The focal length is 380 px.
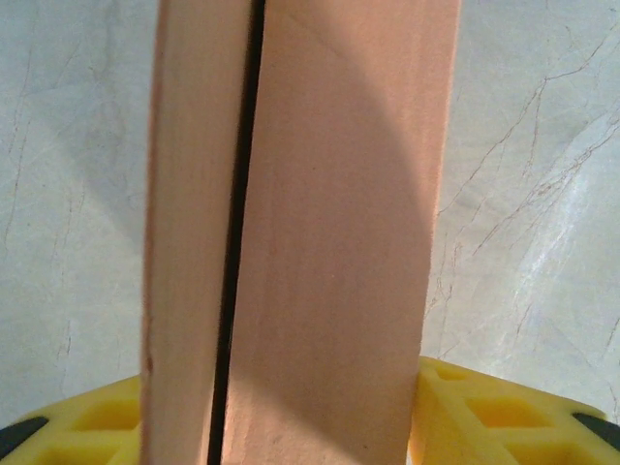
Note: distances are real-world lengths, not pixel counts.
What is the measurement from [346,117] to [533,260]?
141 mm

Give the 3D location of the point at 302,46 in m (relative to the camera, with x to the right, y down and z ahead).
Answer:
(0.000, -0.036, 0.072)

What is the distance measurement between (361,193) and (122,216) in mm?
151

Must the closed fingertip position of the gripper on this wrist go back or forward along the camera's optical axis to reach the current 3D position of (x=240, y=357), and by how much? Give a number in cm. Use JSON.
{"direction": "back", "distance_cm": 1.8}

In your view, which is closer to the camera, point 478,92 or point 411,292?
point 411,292

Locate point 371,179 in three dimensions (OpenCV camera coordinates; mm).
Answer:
(13, -10, 73)

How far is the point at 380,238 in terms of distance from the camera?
73 mm

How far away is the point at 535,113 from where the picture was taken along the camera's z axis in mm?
169

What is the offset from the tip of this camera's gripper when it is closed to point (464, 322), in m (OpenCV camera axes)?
(0.072, 0.005, 0.080)

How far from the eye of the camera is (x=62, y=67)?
0.614ft

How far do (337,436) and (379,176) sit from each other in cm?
5.2

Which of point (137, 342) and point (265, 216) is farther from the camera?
point (137, 342)

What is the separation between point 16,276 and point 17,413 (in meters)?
0.07

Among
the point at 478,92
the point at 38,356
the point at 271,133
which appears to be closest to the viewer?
the point at 271,133

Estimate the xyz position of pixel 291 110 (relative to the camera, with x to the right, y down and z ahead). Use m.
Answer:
(-0.003, -0.023, 0.072)

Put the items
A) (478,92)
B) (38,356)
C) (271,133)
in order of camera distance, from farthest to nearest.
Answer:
(38,356) > (478,92) > (271,133)

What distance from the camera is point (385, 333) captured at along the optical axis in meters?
0.07

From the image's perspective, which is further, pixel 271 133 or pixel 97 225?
pixel 97 225

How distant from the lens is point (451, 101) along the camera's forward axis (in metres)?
0.17

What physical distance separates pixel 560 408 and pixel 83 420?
8.2 centimetres

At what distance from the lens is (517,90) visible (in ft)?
0.55

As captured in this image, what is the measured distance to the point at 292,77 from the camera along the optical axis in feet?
0.24

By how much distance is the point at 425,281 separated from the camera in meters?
0.07

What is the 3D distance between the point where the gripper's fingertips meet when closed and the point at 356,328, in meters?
0.03

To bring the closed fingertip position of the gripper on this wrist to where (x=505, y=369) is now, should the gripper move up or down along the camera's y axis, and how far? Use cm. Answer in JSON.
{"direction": "down", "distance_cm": 2.7}

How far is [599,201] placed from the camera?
0.548ft

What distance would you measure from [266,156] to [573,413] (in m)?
0.07
